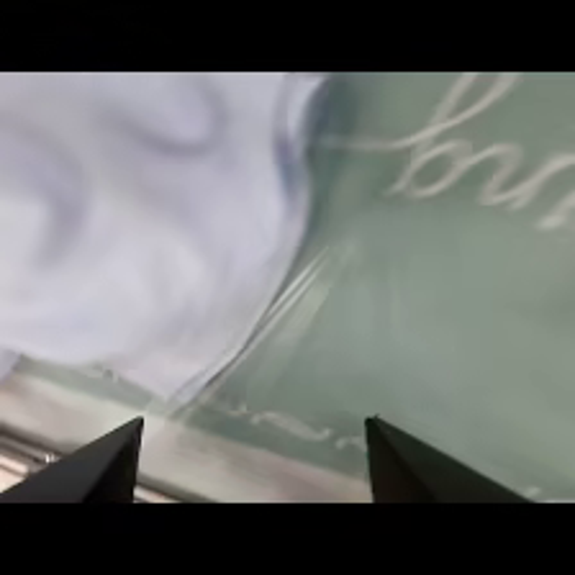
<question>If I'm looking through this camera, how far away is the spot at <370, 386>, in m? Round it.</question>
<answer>0.21 meters, roughly.</answer>
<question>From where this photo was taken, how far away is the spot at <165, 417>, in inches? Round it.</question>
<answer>The spot at <165, 417> sits about 11 inches away.</answer>
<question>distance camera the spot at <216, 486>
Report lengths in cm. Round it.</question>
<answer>Approximately 30 centimeters.</answer>
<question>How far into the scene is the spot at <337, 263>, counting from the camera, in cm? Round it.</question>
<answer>It's about 19 centimeters away.</answer>
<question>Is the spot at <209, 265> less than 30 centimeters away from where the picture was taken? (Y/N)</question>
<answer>Y.</answer>
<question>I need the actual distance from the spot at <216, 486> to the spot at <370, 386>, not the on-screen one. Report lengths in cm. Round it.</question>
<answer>Roughly 12 centimeters in a straight line.</answer>
